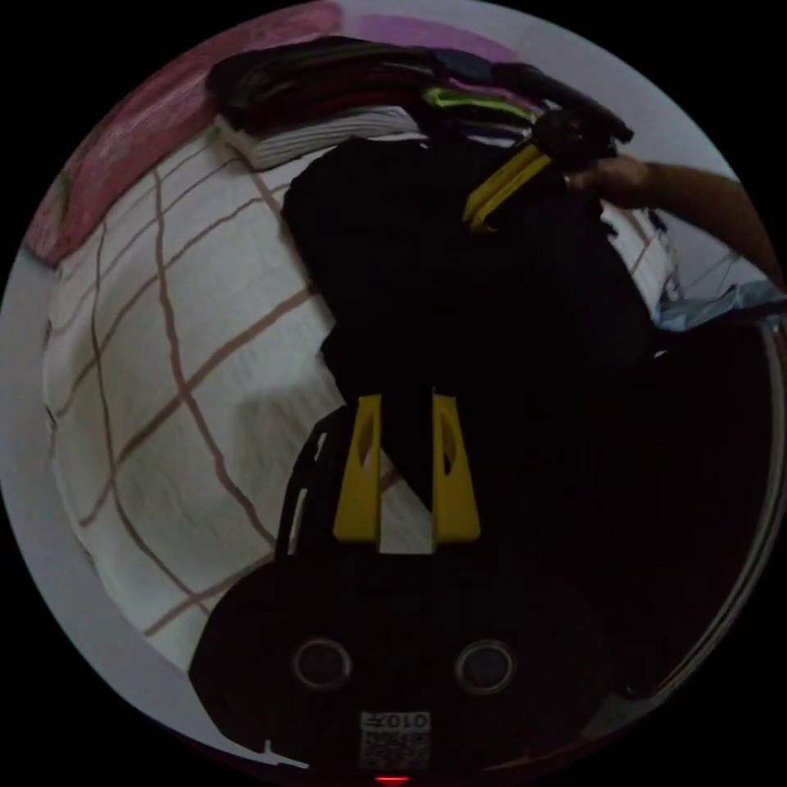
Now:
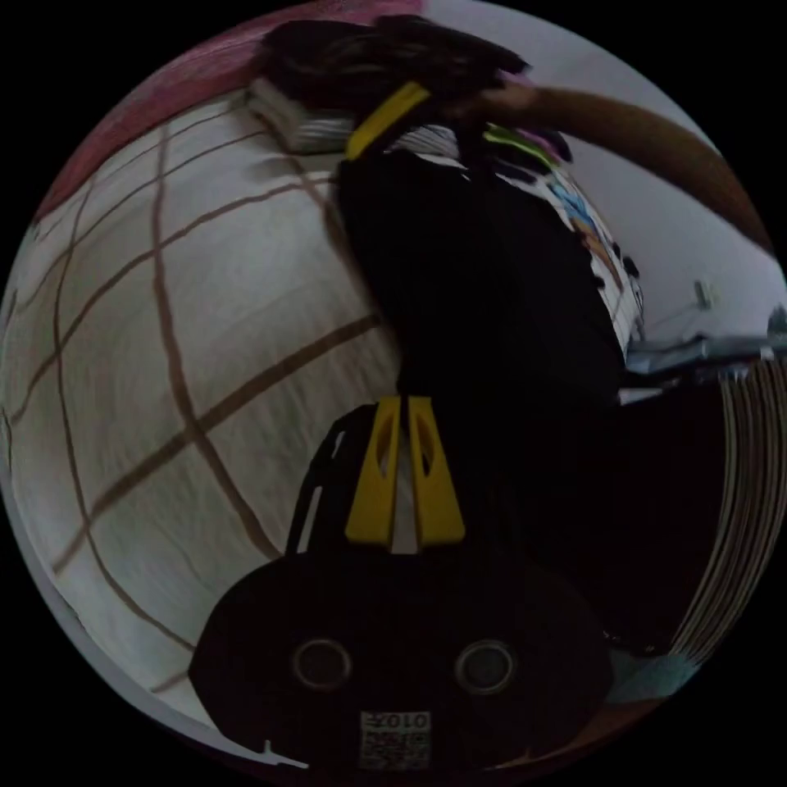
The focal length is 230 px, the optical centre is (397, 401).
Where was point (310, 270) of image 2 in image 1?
[262, 264]
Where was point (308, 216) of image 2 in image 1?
[265, 224]
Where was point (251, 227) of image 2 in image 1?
[221, 242]
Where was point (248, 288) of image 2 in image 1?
[219, 288]
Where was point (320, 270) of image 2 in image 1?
[270, 261]
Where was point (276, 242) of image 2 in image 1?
[239, 248]
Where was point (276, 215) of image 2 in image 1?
[240, 227]
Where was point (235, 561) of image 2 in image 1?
[208, 495]
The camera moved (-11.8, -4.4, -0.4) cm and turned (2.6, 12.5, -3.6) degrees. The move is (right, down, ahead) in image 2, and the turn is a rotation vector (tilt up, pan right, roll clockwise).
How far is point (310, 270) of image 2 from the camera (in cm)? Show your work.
Same point in image 1: (262, 264)
Lens distortion: too large to triangulate
Estimated depth ≈ 20.2 cm
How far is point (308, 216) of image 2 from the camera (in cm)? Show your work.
Same point in image 1: (265, 224)
Lens distortion: too large to triangulate
Estimated depth ≈ 20.4 cm
